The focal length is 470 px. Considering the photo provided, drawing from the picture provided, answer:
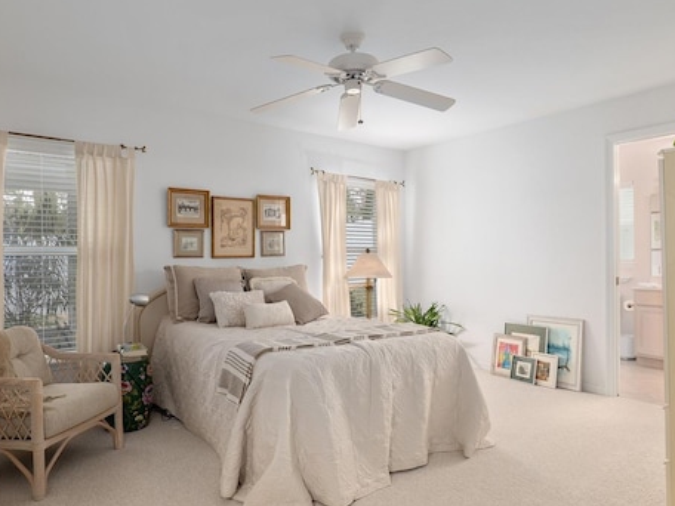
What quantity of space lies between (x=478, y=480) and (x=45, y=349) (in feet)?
9.52

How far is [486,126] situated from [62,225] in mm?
4211

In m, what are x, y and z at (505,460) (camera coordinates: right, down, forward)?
(1.02, 1.28, 2.95)

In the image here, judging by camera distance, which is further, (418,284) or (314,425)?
(418,284)

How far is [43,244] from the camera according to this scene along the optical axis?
11.8 feet

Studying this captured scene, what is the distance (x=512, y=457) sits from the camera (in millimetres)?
2993

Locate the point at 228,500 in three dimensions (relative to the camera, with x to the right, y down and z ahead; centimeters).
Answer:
(-57, 128, 240)

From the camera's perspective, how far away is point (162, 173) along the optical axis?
419cm

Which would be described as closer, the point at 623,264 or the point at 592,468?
the point at 592,468

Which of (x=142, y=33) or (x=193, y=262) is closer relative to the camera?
(x=142, y=33)

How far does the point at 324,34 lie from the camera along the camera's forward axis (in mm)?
2863

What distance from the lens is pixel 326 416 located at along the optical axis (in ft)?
8.00

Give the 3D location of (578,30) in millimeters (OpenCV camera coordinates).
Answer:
(1447, -1347, 2973)

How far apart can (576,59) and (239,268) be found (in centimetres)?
313

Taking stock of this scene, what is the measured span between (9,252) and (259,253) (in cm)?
217

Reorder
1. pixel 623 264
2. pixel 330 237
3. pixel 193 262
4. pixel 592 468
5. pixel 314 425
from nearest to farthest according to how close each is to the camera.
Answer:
1. pixel 314 425
2. pixel 592 468
3. pixel 193 262
4. pixel 330 237
5. pixel 623 264

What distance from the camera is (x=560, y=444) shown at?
10.6 ft

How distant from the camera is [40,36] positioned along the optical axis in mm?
2796

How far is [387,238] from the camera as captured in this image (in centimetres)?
594

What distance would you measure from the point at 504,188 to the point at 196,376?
3.75 m

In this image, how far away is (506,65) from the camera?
11.4ft

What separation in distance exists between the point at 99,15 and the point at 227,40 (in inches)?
28.6

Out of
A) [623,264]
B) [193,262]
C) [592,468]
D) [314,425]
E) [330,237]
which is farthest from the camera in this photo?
[623,264]
